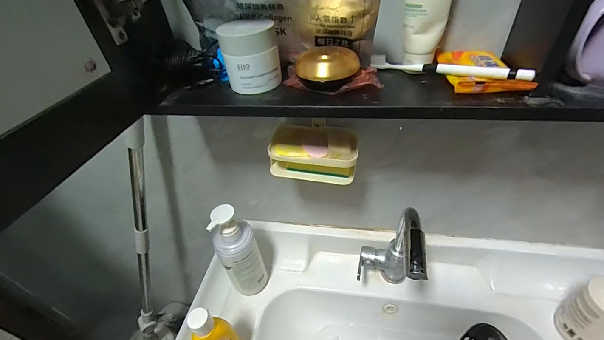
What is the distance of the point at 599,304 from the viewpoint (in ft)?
1.443

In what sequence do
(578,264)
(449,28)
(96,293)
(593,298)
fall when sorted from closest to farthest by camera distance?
(449,28) → (593,298) → (578,264) → (96,293)

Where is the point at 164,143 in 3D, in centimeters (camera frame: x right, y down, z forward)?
(-28.2, -5.3, 59.2)

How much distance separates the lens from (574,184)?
525 mm

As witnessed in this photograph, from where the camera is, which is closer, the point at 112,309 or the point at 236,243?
the point at 236,243

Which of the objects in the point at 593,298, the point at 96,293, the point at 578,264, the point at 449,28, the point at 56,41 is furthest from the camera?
the point at 96,293

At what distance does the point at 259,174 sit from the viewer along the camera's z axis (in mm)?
628

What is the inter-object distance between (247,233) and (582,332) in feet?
1.925

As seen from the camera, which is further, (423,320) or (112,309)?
(112,309)

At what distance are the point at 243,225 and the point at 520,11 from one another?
518 mm

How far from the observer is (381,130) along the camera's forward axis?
509 mm

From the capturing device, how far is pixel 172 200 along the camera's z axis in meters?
0.730

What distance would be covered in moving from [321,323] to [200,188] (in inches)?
16.25

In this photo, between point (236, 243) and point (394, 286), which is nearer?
point (236, 243)

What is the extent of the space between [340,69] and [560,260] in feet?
1.969

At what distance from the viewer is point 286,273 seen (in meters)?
0.681

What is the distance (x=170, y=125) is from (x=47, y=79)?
24.7cm

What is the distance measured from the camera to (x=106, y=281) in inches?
52.76

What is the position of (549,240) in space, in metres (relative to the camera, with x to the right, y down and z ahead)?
(0.493, 0.140, 0.578)

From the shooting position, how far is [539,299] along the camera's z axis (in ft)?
1.862

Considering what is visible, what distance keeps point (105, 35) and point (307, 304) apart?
0.608 m

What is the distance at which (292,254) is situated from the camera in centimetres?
68.1

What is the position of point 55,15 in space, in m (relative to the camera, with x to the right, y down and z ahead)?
(-0.258, -0.162, 0.304)
